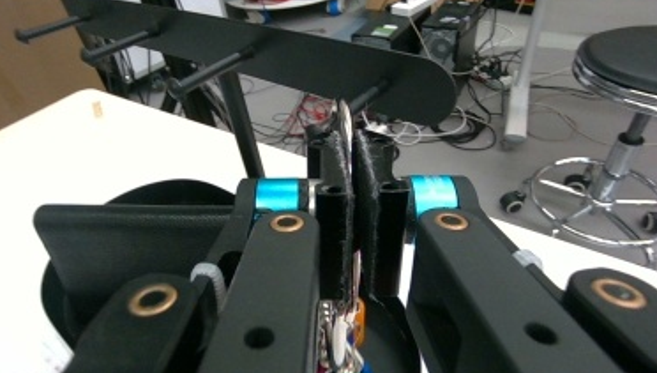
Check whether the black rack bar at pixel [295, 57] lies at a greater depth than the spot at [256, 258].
yes

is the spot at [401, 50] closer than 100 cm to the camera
no

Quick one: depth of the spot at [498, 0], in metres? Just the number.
2.358

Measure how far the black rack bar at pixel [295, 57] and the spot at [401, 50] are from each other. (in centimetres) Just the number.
141.2

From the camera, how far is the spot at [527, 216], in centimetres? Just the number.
116.9

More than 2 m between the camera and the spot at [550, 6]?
no

